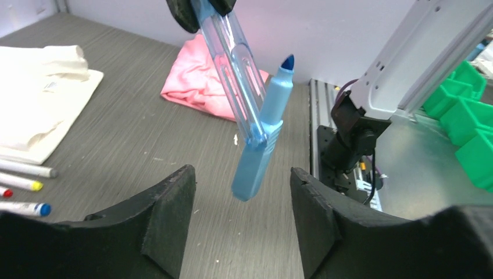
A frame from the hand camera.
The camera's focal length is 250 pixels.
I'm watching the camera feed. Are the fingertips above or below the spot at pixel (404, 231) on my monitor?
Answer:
above
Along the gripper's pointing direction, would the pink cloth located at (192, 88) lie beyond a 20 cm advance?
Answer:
yes
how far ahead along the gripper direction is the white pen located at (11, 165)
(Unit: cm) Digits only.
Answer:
11.1
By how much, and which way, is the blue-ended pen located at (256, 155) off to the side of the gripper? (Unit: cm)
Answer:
right: 0.7
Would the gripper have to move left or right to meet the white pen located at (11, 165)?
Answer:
left
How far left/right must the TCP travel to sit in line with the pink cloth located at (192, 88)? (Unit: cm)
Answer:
left: 11.1
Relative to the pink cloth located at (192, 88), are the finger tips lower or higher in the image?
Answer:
lower
